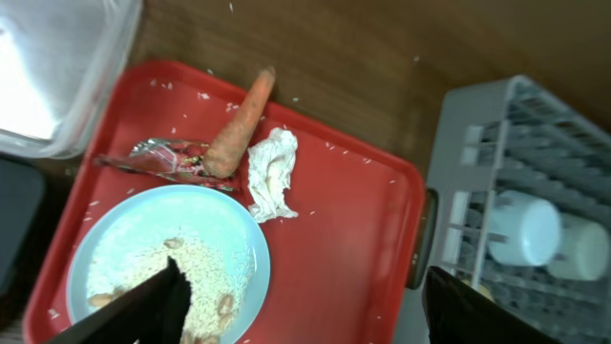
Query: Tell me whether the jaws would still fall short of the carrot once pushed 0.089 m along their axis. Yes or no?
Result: Yes.
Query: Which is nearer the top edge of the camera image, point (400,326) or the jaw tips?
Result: The jaw tips.
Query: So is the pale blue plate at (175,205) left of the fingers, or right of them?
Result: left
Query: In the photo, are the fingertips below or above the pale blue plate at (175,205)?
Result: Below.
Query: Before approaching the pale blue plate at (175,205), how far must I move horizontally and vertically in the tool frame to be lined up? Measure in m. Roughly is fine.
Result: 0.13 to the left, 0.10 down
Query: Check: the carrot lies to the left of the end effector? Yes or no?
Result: Yes.
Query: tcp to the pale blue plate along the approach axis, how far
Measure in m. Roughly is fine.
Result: 0.20
